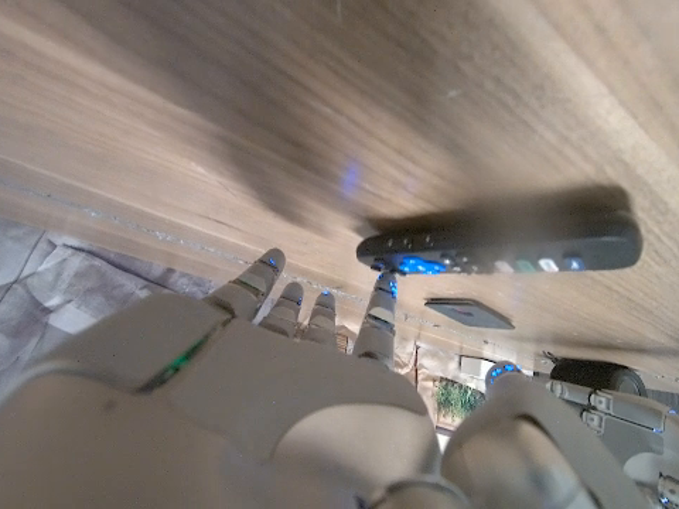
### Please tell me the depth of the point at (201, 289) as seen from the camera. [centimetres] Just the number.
61.1

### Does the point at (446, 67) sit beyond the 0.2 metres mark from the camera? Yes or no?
no

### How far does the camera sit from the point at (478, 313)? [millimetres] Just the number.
331

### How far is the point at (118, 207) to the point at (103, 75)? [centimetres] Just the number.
20.1

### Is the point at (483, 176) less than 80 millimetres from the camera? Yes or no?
no

